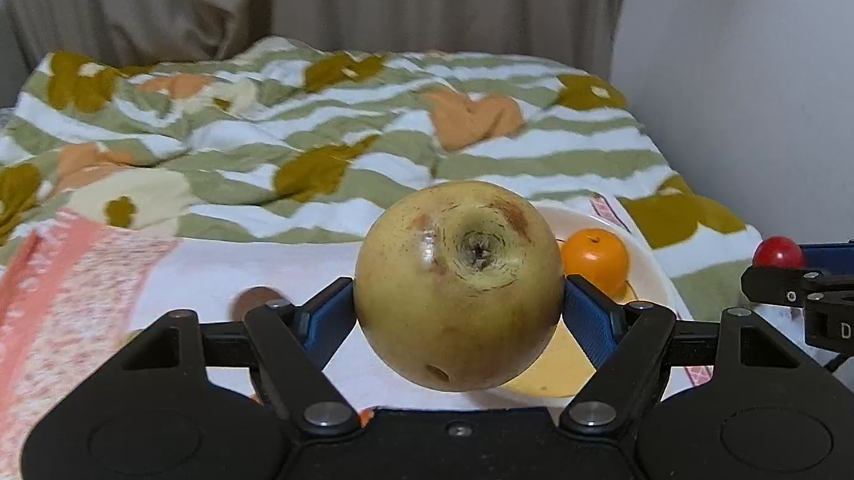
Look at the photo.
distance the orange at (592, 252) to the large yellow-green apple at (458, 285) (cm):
24
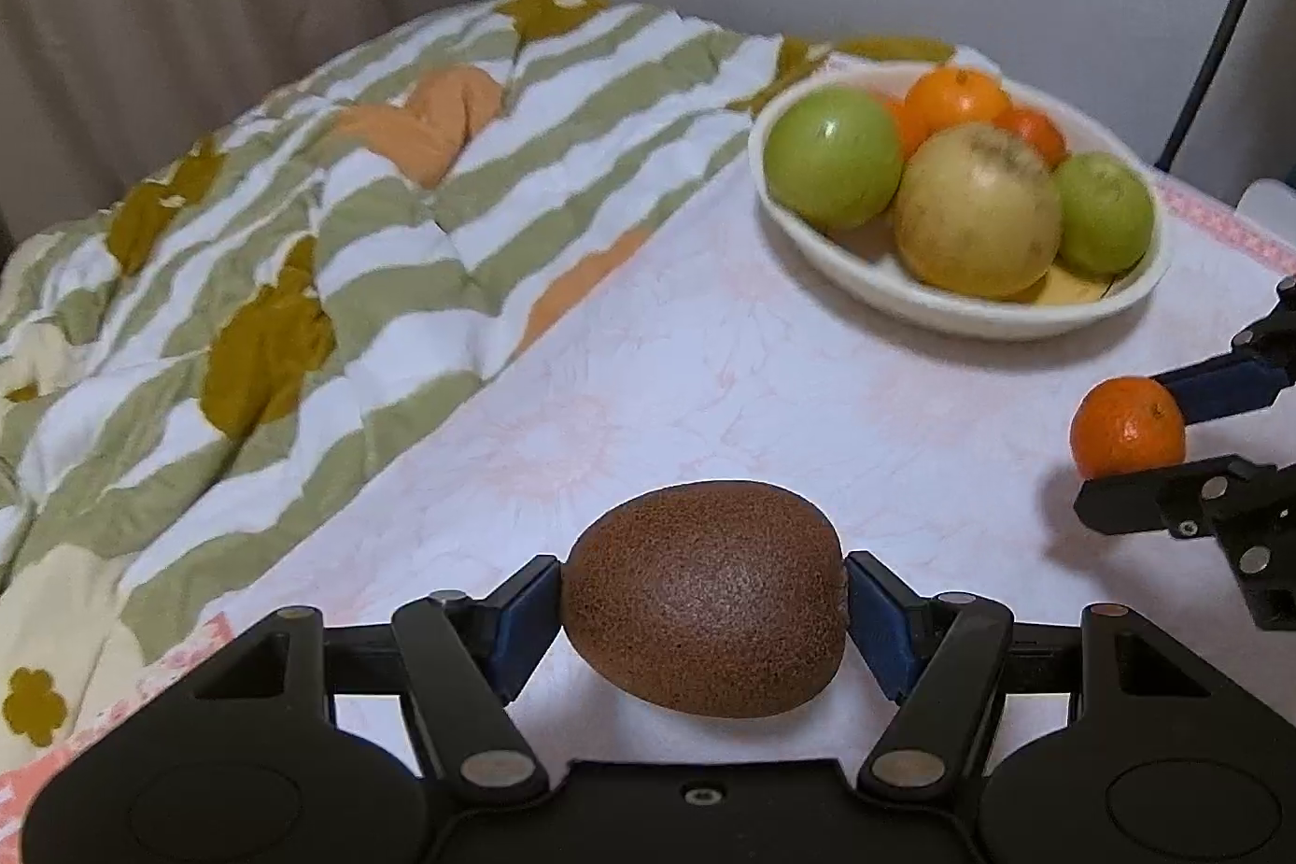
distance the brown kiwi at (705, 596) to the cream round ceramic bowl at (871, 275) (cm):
15
